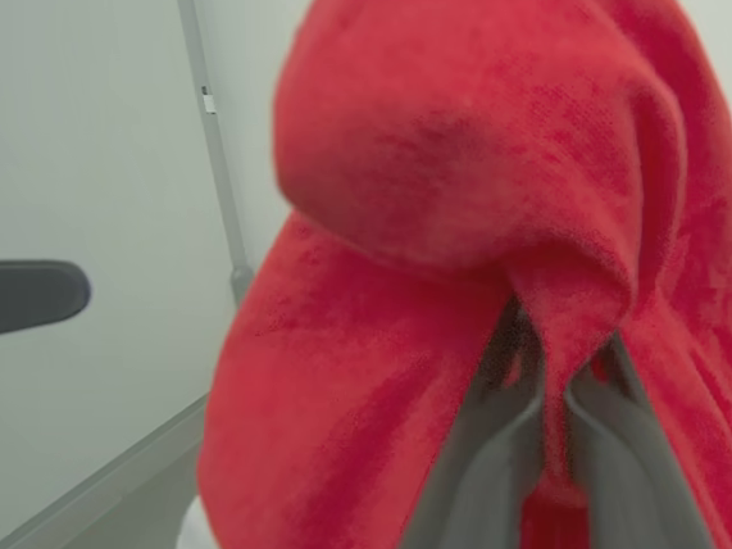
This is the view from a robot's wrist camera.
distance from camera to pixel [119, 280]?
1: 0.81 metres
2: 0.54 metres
1
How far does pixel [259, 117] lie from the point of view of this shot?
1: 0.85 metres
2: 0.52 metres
1
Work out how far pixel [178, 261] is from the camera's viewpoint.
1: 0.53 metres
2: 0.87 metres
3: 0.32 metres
2
